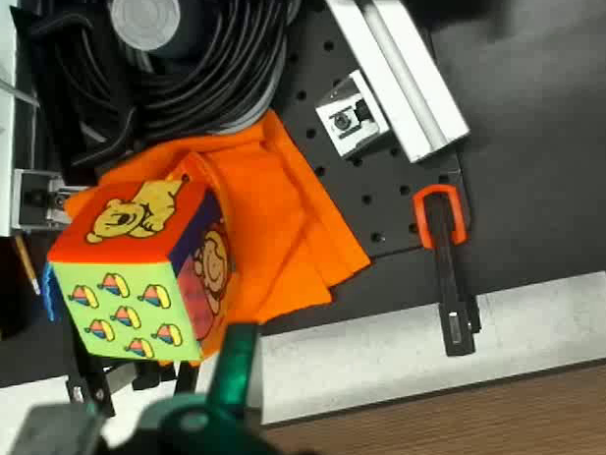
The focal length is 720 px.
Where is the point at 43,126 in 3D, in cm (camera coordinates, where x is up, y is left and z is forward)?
(6.8, 17.4, 49.8)

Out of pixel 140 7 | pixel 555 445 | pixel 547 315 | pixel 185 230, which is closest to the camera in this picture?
pixel 185 230

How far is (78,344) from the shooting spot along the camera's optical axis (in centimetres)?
49.1

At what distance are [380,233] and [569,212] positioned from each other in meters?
0.117

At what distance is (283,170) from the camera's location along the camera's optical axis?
46.7cm

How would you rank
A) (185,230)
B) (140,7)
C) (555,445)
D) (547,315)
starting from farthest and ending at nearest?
(547,315) > (555,445) > (140,7) > (185,230)

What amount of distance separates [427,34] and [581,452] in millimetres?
292

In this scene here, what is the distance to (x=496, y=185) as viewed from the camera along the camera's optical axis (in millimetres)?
450

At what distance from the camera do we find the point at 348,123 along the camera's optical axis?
447mm

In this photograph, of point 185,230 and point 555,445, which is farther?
point 555,445

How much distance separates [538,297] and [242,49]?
2.665 feet

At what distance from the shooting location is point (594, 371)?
463mm

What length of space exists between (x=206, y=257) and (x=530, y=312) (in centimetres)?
82.0

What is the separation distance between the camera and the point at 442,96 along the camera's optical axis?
0.410 meters

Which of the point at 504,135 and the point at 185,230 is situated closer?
the point at 185,230

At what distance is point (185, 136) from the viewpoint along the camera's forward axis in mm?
469

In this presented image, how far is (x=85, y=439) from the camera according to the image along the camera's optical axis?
10.7 cm

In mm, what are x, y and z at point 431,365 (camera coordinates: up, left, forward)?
(-226, -212, 1165)

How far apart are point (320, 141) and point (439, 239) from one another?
10.0 centimetres

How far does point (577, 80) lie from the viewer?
434mm

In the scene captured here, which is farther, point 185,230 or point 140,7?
point 140,7

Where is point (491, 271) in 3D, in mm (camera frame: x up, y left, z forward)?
(-28, -121, 455)

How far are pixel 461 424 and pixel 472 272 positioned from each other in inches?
4.39
